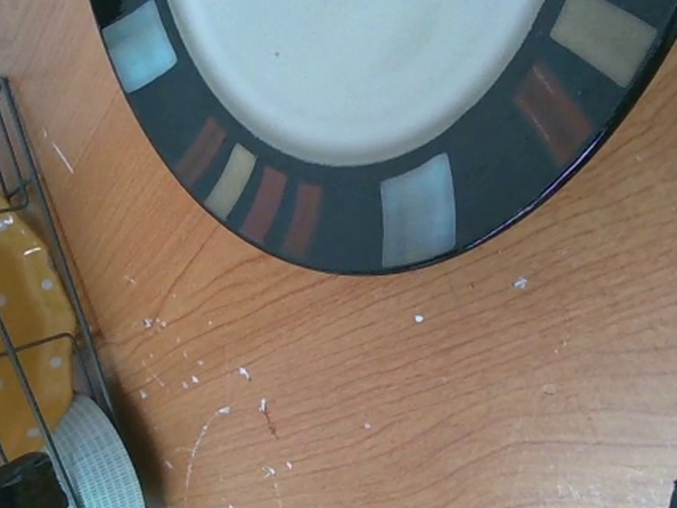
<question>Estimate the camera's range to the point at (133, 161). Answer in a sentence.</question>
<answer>Its depth is about 12.1 inches.</answer>
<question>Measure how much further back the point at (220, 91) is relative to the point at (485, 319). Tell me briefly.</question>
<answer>Estimated 1.2 inches.</answer>
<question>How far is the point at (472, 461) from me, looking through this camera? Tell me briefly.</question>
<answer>8.5 inches, roughly.</answer>
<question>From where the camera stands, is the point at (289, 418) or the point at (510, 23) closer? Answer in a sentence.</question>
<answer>The closer one is the point at (510, 23).</answer>
